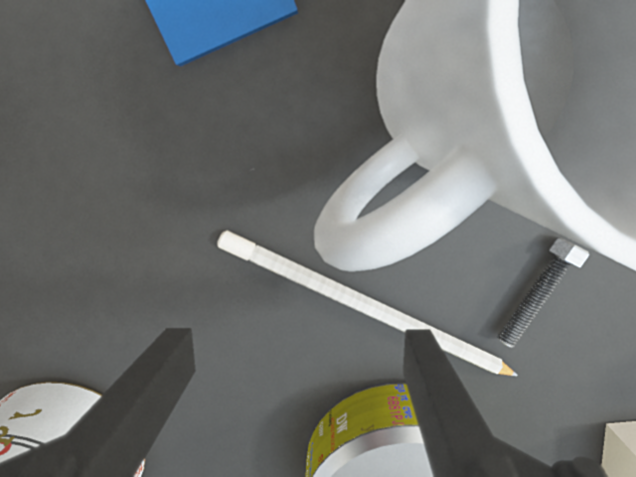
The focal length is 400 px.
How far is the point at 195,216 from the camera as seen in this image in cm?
16.5

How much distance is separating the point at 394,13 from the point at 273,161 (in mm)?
69

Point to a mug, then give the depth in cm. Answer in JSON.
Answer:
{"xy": [600, 115], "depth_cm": 12.3}

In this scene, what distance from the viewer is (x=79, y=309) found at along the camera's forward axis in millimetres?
179

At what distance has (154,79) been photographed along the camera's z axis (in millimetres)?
151

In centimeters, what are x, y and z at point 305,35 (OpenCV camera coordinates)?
(-0.4, -7.4, 14.5)

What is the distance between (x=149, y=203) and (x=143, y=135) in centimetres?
2.7

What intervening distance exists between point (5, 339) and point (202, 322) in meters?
0.09

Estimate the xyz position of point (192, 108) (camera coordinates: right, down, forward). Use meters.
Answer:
(-0.048, -0.049, 0.154)

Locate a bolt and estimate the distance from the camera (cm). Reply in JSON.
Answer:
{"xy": [542, 289], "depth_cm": 16.0}

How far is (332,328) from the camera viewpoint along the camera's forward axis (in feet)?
0.58

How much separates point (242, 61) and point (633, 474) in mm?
238

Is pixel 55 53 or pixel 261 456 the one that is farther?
pixel 261 456

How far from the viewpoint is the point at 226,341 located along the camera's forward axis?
18.1cm

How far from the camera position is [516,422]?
0.620ft

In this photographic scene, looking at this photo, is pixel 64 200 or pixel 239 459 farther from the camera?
pixel 239 459

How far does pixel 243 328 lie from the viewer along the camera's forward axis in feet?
0.59

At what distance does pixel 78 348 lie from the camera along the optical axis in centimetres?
18.4

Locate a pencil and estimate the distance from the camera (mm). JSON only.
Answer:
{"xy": [356, 300], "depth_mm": 166}
